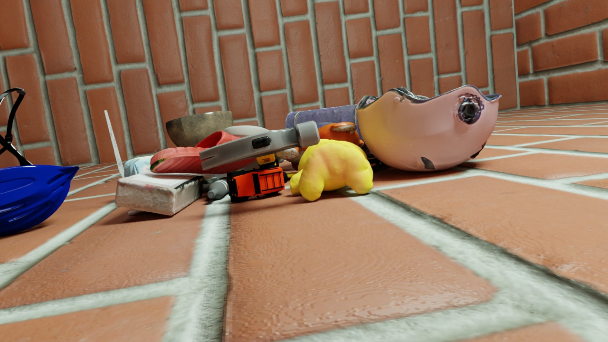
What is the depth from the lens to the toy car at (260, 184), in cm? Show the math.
Edges: (227, 186), (286, 177)
Real span parallel to the image plane ~ 9.7 cm
Apparent span = sqrt((286 - 227)**2 + (186 - 177)**2) = 60 px
Focal length ~ 440 px
Depth = focal length * real span / apparent span = 440 * 9.7 / 60 = 71.1 cm
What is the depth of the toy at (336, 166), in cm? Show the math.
Edges: (291, 177), (373, 177)
Real span parallel to the image plane ~ 13.5 cm
Apparent span = 373 - 291 = 82 px
Depth = focal length * real span / apparent span = 440 * 13.5 / 82 = 72.4 cm
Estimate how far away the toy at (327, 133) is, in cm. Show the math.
Edges: (276, 154), (356, 127)
Real span parallel to the image plane ~ 17.9 cm
Apparent span = sqrt((356 - 276)**2 + (154 - 127)**2) = 84 px
Depth = focal length * real span / apparent span = 440 * 17.9 / 84 = 93.8 cm
